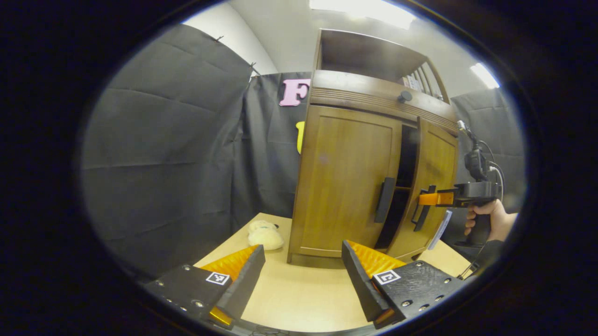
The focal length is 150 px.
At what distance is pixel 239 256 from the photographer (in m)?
0.093

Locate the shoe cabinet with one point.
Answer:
[373,93]

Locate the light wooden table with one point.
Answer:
[303, 298]

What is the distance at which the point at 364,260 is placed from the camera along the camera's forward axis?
0.083 m

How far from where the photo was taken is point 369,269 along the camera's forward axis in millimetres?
69

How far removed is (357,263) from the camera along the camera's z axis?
0.264 ft
